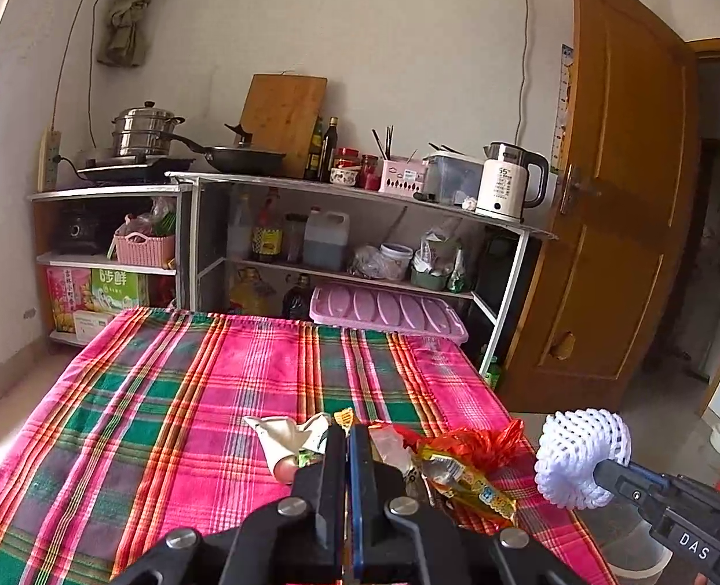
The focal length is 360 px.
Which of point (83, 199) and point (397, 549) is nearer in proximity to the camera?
point (397, 549)

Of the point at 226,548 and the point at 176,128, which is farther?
the point at 176,128

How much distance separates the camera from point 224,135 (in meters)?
1.300

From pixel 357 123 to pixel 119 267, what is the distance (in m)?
1.021

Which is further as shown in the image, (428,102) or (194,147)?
(428,102)

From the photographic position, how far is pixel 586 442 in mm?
178

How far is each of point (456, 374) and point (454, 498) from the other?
263 mm

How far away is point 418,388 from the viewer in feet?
1.500

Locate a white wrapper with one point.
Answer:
[287,437]

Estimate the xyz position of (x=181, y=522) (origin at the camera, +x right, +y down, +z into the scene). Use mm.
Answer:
(-139, 173, 207)

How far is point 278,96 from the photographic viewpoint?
122.8 cm

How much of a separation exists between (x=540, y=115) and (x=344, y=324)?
1255 mm

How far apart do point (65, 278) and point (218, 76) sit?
3.329 ft

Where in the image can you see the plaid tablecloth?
[148, 408]

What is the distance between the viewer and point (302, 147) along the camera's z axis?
4.104 ft

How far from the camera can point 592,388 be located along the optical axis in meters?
1.303

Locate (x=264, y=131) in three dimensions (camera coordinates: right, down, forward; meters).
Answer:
(-0.357, -0.634, 1.247)

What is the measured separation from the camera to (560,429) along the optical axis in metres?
0.197

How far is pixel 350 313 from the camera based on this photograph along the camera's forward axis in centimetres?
116.3

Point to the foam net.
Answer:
(583,454)
